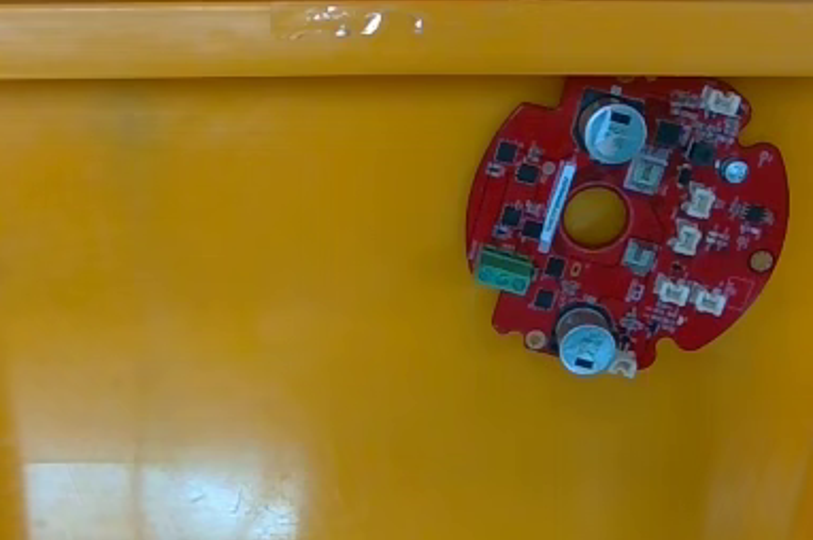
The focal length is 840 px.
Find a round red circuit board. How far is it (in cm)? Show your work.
Location: (611, 224)
Edge pixels: (467, 226), (786, 226)
Span in pixels = 786 − 467 = 319 px
Physical span ≈ 9.2 cm
Distance from the camera = focal length × physical span ÷ span in pixels = 840 × 9.2 ÷ 319 = 24.2 cm
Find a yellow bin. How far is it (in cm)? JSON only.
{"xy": [181, 473], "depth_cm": 28.9}
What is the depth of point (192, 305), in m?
0.264
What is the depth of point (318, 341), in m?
0.270
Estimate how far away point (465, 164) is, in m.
0.248
